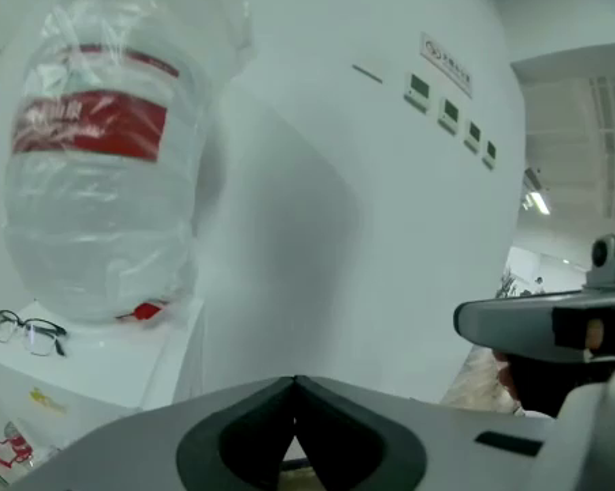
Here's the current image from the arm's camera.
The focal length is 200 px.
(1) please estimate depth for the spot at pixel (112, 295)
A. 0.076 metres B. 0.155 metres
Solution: B
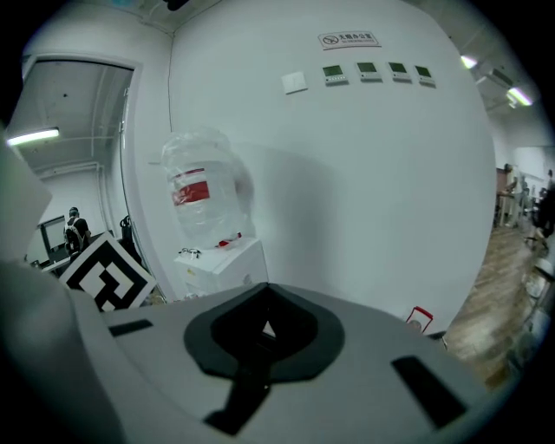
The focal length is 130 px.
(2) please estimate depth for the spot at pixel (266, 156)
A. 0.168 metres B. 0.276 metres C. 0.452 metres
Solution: C
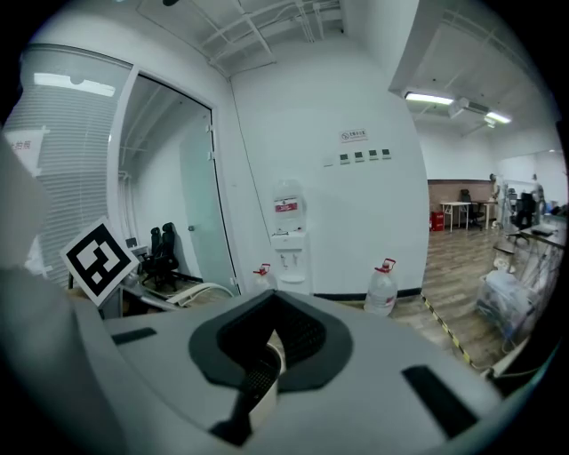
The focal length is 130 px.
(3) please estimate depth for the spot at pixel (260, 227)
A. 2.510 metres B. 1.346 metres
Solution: B
